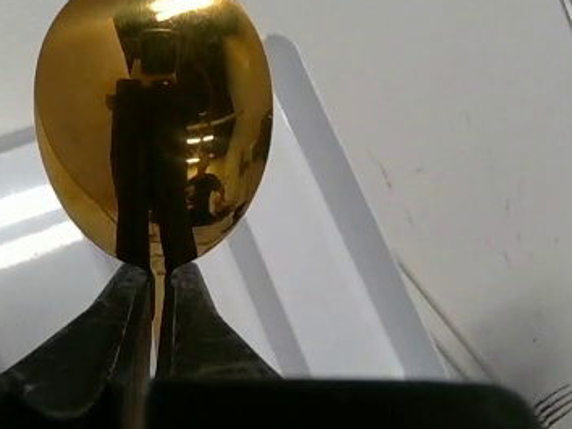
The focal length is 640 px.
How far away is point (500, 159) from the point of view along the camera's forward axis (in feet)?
1.86

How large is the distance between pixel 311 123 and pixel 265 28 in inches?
3.01

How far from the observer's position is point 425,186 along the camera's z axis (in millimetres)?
518

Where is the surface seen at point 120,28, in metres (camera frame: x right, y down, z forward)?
(-0.028, -0.032, 0.106)

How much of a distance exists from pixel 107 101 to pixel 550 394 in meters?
0.54

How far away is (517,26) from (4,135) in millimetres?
464

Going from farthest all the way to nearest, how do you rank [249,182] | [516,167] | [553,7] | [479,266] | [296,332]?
[553,7], [516,167], [479,266], [296,332], [249,182]

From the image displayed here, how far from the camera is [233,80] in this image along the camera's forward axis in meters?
0.11

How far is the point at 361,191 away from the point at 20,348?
0.815 feet

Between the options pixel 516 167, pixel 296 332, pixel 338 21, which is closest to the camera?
pixel 296 332

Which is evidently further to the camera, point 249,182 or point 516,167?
point 516,167

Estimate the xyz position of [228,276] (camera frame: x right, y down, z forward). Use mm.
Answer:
(-38, 40, 413)

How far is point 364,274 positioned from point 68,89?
0.38 meters

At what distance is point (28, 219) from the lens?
1.147ft

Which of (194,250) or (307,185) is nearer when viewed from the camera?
(194,250)

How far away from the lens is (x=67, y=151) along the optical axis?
0.365 ft

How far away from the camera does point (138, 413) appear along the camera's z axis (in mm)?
96

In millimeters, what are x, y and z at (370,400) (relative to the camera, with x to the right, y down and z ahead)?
(4, 10, 34)

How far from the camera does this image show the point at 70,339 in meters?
0.09

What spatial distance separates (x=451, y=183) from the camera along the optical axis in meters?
0.53

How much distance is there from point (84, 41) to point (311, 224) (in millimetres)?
354

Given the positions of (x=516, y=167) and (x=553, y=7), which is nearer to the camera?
(x=516, y=167)

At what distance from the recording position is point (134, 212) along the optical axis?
11.8 centimetres
